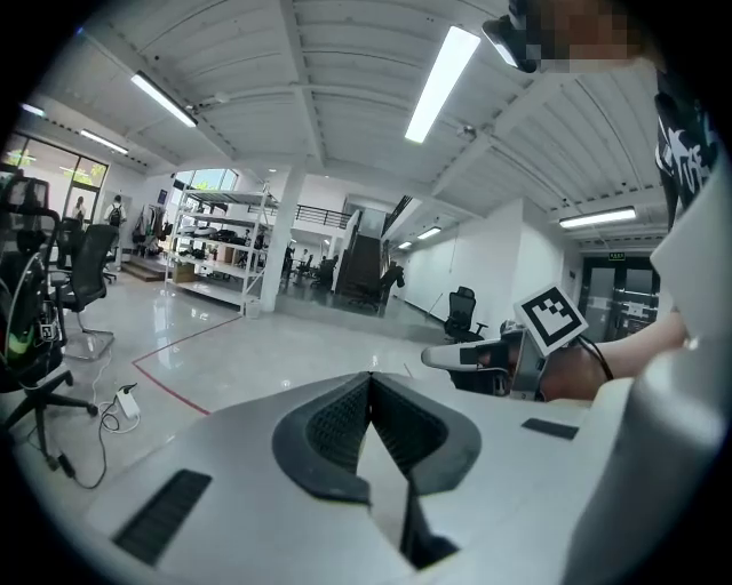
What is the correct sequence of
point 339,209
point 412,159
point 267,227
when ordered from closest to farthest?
point 412,159 < point 267,227 < point 339,209

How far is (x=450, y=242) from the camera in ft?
13.425

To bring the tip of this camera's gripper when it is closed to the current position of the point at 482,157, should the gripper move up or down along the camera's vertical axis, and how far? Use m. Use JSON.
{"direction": "up", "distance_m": 1.815}

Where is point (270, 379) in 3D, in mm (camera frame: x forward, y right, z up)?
(1177, -759, -703)

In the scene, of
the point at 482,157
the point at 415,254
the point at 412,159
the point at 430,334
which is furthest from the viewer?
the point at 415,254

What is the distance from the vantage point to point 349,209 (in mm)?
7198

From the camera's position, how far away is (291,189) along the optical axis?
2.562 m

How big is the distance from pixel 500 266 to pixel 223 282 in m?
5.026

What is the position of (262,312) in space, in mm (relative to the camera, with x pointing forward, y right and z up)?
(2605, -1725, -349)

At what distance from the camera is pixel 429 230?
410.9cm

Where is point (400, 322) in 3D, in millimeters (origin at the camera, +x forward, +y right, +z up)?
(3038, 621, -564)

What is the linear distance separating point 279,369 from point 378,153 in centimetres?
309.6

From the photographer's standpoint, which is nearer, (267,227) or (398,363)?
(398,363)

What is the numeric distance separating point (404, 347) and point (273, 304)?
2314mm

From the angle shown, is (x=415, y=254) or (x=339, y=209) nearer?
(x=415, y=254)

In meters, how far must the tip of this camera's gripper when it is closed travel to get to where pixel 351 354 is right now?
2.035

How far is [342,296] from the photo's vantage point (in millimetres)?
4443

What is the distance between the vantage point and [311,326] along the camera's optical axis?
260.9cm

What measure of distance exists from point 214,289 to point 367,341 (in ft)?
8.919

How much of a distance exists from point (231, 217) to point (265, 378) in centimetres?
243.8

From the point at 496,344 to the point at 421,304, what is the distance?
202.80 inches

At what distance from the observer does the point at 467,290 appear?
2.603 m

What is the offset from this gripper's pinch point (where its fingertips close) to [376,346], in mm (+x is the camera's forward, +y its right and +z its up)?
(2315, 144, -749)

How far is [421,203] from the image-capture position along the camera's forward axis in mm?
3091

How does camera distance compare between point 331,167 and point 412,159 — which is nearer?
point 412,159

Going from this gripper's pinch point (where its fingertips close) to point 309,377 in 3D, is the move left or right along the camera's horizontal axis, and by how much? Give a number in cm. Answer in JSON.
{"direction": "left", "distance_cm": 50.2}

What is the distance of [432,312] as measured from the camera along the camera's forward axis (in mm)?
4319
